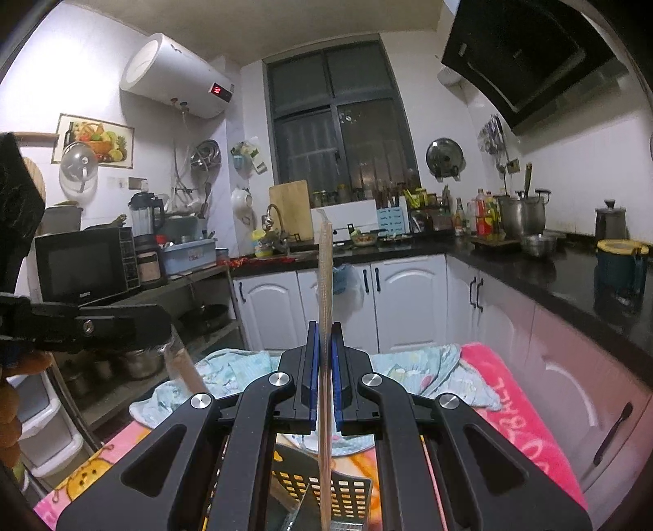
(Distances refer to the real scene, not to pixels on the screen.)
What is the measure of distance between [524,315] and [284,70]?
8.588 ft

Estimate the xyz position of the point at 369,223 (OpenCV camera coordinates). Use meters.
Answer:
(0.330, -0.322, 1.783)

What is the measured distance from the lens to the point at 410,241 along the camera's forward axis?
152.2 centimetres

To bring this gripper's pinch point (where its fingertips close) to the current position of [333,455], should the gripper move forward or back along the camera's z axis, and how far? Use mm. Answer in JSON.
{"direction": "forward", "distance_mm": 169}

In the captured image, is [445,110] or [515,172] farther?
[445,110]

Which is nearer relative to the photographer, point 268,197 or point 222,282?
point 222,282

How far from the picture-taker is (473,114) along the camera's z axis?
139.1 centimetres

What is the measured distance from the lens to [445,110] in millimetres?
1493

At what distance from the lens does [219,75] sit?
1.279m

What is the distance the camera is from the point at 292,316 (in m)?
1.448

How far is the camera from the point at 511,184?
1.160m

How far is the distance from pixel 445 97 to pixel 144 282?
2317mm

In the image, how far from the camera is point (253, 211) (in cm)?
195.5

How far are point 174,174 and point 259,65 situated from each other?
1.386 meters

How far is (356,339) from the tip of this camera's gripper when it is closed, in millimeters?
1340

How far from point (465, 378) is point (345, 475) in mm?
368

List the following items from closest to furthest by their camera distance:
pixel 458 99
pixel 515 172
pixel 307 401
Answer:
pixel 307 401 < pixel 515 172 < pixel 458 99

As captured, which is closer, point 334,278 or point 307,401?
point 307,401

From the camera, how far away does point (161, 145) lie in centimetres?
127.8

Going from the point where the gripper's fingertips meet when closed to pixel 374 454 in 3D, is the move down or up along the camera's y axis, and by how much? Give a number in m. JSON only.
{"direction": "down", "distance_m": 0.243}

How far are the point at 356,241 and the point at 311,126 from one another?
1.152 meters

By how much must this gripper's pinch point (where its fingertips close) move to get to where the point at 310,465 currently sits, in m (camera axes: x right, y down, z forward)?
(-0.013, 0.137, 0.041)

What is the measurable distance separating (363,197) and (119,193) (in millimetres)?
1669

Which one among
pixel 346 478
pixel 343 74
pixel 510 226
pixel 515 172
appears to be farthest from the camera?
pixel 343 74

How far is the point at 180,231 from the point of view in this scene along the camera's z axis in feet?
4.202

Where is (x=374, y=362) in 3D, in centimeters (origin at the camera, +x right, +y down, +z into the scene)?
(12.0, 22.5, 56.3)

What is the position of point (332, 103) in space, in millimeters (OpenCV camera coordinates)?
(75, -1410, 1819)
